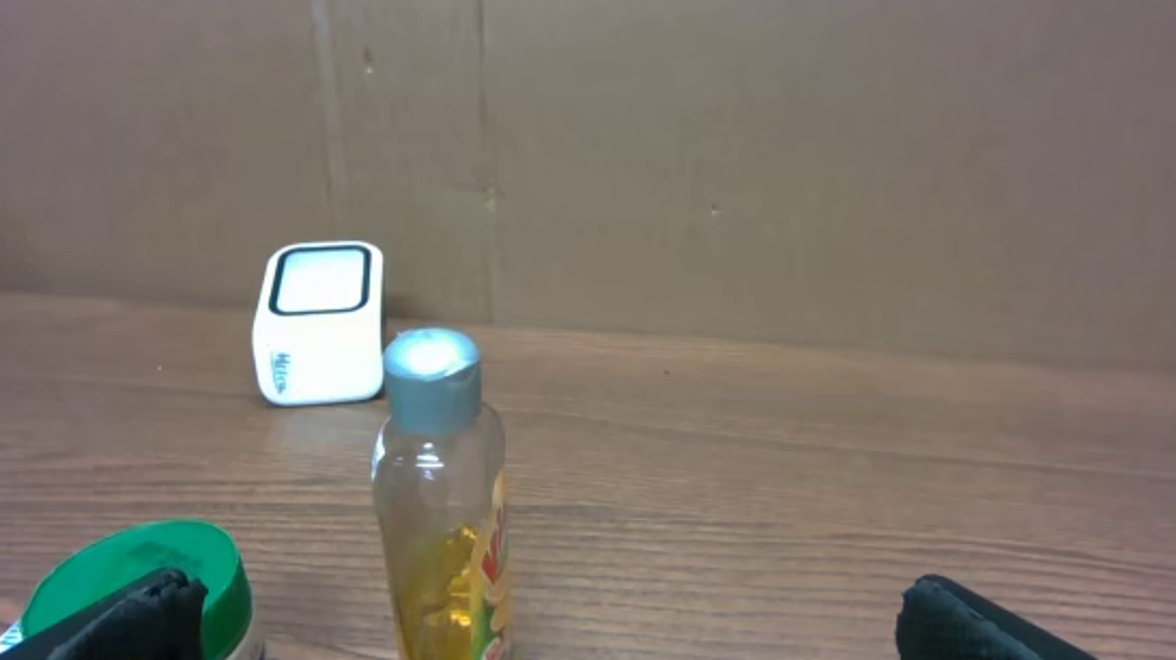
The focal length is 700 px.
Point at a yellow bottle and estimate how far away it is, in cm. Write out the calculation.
Location: (437, 452)
Edge pixels: (382, 540), (505, 533)
Size in the image = sqrt((505 - 382)**2 + (540 - 533)**2) = 123 px
True size ~ 4.2 cm
Distance from the camera = focal length * true size / size in the image = 700 * 4.2 / 123 = 23.9 cm
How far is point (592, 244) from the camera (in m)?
0.61
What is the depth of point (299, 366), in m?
0.50
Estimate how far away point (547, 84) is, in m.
0.56
